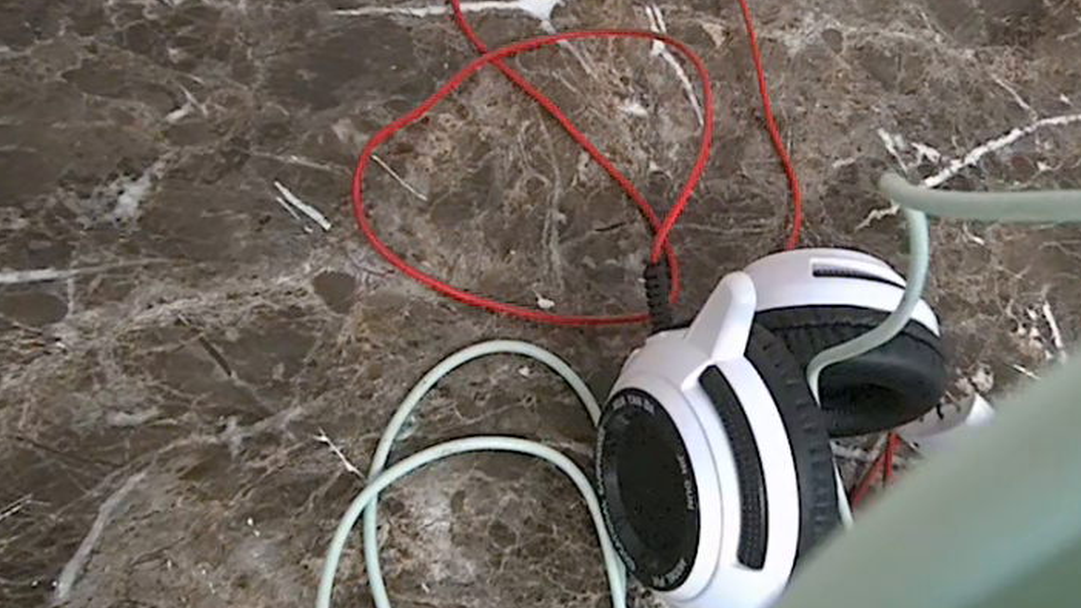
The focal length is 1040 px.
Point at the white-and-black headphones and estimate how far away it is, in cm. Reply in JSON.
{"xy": [719, 464], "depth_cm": 34.0}
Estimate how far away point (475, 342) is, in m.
0.415
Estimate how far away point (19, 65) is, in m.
0.378
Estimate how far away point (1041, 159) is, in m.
0.654
